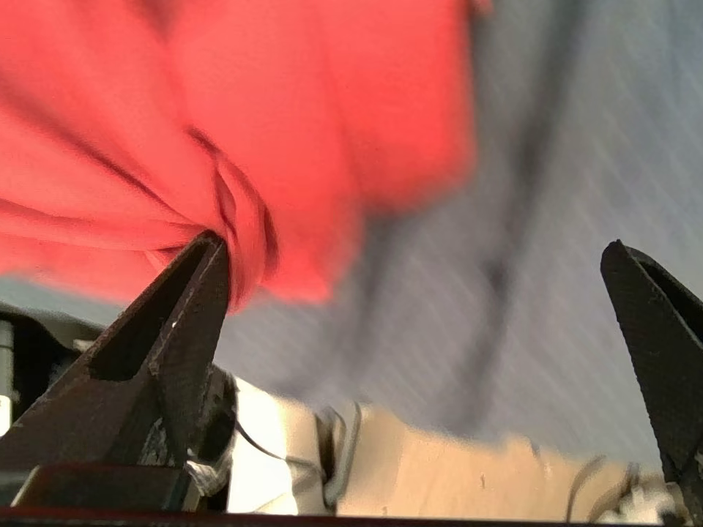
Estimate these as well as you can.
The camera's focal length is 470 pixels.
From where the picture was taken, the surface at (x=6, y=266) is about 182 mm away.
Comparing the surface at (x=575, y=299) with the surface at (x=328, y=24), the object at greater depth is the surface at (x=575, y=299).
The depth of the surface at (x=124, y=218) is 166 mm.
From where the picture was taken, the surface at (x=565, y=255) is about 154 mm away.
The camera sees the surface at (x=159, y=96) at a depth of 146 mm.
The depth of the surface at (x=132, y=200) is 161 mm.
